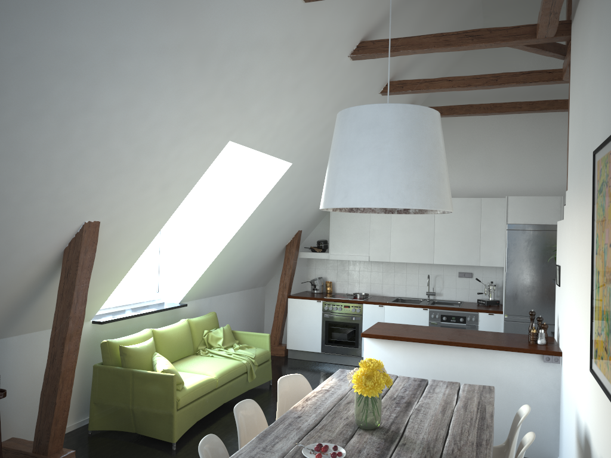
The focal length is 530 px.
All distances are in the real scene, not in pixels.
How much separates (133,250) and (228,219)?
5.35 feet

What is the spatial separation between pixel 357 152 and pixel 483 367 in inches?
112

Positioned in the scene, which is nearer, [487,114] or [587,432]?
[587,432]

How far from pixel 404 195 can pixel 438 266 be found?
17.8 feet

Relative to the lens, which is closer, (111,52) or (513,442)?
(111,52)

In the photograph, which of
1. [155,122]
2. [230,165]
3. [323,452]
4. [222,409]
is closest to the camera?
[323,452]

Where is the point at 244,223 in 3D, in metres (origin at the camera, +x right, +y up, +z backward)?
(-0.69, 0.06, -6.01)

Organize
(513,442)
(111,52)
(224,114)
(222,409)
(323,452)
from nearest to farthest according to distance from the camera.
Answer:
(323,452), (111,52), (513,442), (224,114), (222,409)

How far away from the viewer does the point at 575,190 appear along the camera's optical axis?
3.77 m

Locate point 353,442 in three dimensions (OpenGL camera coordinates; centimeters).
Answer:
(24, -107, -263)

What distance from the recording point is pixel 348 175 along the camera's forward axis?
101 inches

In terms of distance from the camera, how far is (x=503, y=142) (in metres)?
7.38

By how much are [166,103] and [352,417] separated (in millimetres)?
2298

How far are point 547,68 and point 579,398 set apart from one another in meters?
5.28

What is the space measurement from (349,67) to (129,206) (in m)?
2.52

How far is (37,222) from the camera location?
341 centimetres

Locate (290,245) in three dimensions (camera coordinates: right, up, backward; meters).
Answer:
(-0.22, -0.24, -7.79)

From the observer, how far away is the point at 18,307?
154 inches

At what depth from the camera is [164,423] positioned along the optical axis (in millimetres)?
4454

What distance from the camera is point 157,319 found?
5.90 meters

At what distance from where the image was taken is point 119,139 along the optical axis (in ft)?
11.2

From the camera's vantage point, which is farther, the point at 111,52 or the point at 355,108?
the point at 111,52

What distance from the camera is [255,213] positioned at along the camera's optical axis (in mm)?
6057
